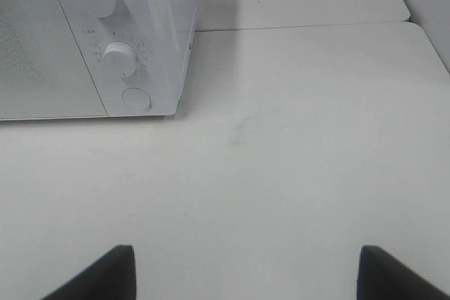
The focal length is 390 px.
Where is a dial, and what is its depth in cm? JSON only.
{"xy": [122, 61], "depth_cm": 44.1}
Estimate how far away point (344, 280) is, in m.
0.37
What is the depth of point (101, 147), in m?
0.51
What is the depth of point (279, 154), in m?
0.48
